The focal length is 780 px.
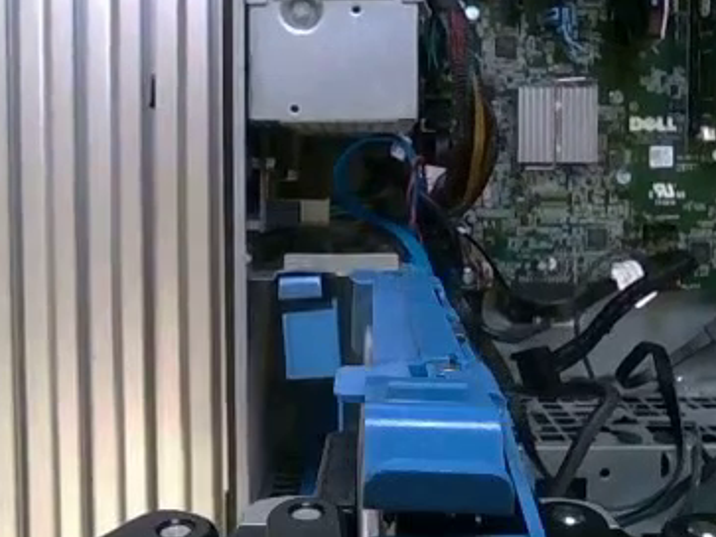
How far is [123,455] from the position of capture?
473 mm

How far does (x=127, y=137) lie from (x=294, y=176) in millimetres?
150

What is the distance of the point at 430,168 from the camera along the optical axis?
39.1cm

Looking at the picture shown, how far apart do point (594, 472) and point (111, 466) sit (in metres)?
0.280

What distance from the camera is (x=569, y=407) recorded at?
42.4 cm

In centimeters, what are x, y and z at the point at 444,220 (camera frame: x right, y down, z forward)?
(4.0, -2.3, 36.0)

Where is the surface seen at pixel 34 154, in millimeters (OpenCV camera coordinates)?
(-189, -66, 449)

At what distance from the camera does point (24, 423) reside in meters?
0.471

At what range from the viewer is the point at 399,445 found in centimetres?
10.9

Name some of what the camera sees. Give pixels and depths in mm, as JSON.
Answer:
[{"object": "blue carrier", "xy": [438, 468], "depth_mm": 105}]

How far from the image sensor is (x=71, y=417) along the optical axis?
468mm

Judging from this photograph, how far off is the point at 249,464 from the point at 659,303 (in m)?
0.264

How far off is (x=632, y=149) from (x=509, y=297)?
0.106 metres

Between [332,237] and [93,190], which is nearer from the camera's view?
[332,237]

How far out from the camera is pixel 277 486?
0.379 meters

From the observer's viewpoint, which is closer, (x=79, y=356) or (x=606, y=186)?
(x=606, y=186)

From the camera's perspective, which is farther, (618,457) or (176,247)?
(176,247)

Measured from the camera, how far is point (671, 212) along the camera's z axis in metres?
0.433
